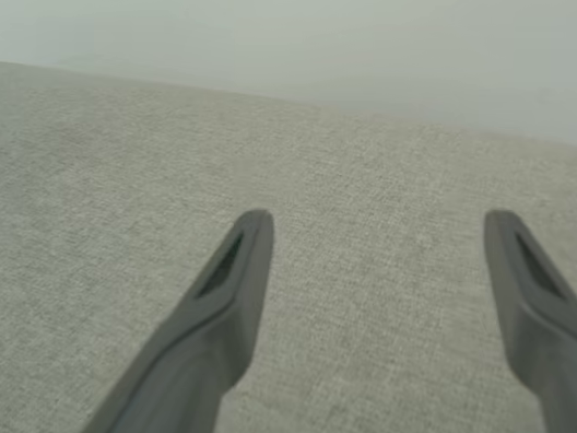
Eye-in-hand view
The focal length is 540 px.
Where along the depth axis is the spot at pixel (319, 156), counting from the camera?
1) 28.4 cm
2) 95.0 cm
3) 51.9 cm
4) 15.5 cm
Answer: 1
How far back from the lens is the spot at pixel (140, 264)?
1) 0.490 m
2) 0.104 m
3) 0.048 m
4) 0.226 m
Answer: 4
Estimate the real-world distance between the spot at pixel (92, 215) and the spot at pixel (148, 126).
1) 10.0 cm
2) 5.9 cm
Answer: 1
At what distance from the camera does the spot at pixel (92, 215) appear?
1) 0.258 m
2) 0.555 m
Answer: 1
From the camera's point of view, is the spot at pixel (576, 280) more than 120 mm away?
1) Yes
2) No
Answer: 1
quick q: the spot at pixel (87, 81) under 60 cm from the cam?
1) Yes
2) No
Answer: 1
